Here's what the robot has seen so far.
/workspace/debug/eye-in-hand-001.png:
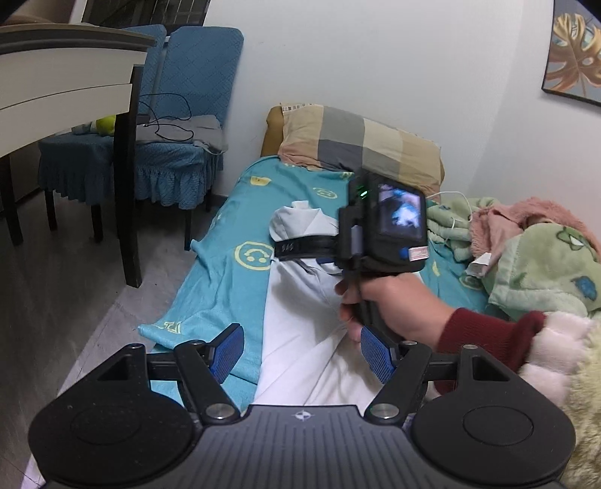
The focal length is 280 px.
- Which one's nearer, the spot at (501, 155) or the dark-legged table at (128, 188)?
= dark-legged table at (128, 188)
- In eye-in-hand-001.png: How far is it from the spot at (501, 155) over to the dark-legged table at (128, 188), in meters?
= 1.566
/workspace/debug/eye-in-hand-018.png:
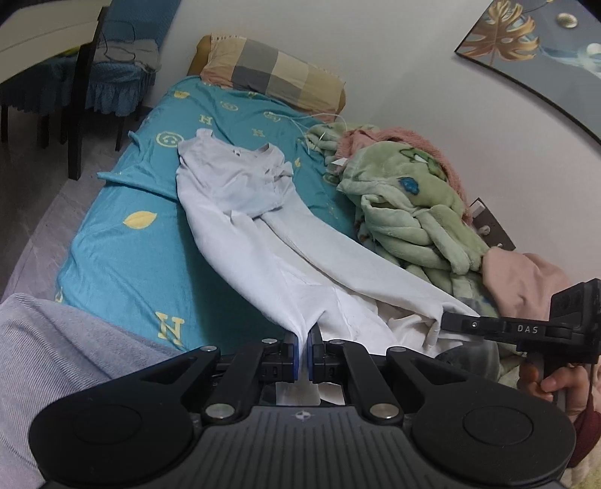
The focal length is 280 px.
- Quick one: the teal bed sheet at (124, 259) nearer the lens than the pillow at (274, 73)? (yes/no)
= Yes
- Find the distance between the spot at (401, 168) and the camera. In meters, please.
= 0.680
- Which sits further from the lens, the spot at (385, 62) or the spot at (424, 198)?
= spot at (385, 62)
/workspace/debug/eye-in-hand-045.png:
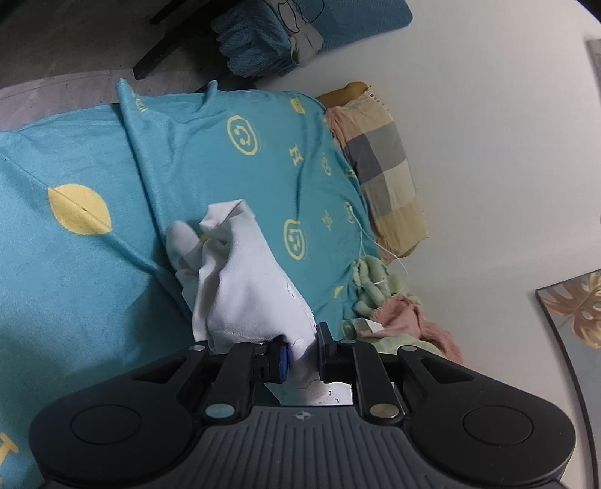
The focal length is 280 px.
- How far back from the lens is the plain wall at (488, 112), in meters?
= 0.958
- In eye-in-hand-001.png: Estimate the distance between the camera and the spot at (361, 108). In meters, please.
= 1.121
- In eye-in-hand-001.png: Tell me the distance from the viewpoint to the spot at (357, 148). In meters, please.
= 0.974
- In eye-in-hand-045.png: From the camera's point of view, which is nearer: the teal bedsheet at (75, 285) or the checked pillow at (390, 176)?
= teal bedsheet
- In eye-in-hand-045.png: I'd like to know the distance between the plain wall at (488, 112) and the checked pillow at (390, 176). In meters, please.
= 0.635
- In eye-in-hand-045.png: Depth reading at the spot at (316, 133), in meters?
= 0.742
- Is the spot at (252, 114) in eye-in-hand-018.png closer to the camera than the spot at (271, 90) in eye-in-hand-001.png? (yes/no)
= Yes
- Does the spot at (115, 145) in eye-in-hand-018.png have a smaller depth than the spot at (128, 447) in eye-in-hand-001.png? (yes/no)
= No
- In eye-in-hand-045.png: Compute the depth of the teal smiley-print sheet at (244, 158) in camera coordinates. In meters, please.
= 0.408
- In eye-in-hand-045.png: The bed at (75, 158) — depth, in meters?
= 0.170
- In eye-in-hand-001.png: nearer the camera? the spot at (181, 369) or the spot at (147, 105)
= spot at (181, 369)
